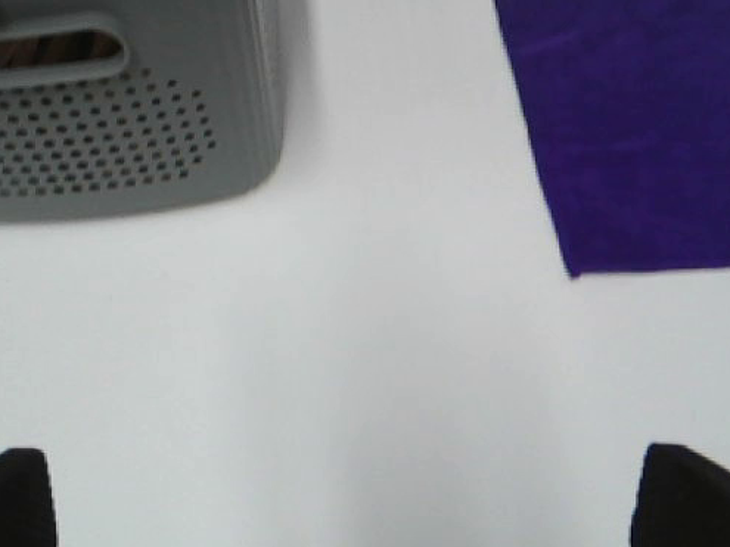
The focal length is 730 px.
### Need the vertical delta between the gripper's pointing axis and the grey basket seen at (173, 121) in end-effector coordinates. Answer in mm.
Jog 28 mm up.

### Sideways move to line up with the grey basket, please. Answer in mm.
85 mm to the left to line up with the grey basket.

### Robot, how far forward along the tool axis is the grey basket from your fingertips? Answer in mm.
Something like 289 mm.

